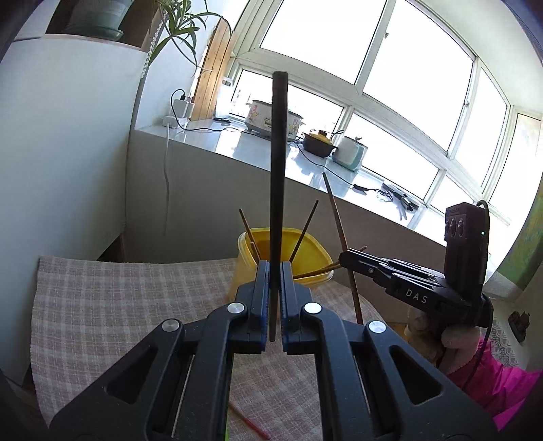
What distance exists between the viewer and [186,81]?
533mm

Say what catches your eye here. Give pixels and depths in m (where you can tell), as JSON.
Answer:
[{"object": "yellow tub", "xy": [314, 253], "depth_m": 0.351}, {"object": "black chopstick", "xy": [278, 163], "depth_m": 0.079}, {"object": "white cabinet", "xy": [68, 153]}, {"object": "checked cloth", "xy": [136, 305], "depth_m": 0.253}, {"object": "red-ended chopstick", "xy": [249, 422]}]

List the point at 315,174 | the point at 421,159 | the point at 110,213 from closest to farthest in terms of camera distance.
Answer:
the point at 110,213 < the point at 315,174 < the point at 421,159

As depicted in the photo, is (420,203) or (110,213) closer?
(110,213)

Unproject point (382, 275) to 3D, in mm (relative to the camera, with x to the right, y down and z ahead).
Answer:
(95, 52, 159)

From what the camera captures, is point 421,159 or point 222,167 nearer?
point 222,167

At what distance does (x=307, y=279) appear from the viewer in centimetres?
26.1

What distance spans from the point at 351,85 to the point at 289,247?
1.027 metres

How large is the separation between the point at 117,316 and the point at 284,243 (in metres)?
0.306

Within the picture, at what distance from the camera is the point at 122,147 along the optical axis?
15.37 inches

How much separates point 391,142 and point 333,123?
15.78 inches

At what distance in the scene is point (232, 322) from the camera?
0.223ft

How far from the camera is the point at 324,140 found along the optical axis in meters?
0.916

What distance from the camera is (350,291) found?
46.6cm

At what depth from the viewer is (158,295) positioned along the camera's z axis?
289 millimetres

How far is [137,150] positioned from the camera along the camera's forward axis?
418 mm

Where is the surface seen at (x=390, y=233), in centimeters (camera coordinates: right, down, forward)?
(32.2, 4.7, 51.0)

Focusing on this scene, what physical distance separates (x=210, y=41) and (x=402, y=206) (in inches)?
38.03
